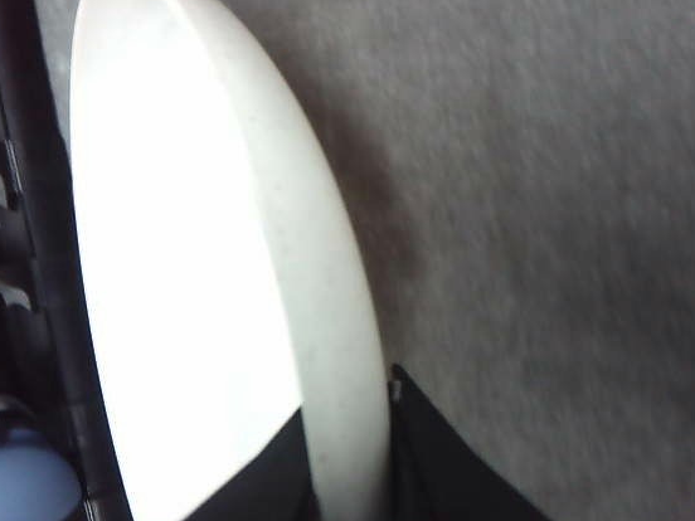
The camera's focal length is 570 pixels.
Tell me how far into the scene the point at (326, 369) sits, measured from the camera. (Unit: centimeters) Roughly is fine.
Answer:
The depth is 8 cm.
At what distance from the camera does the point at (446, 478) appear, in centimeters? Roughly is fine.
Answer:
The camera is 8 cm from the point at (446, 478).
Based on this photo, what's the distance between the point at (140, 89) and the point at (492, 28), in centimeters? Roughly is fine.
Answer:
I'd say 12 cm.
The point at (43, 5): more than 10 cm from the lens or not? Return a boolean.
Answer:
True
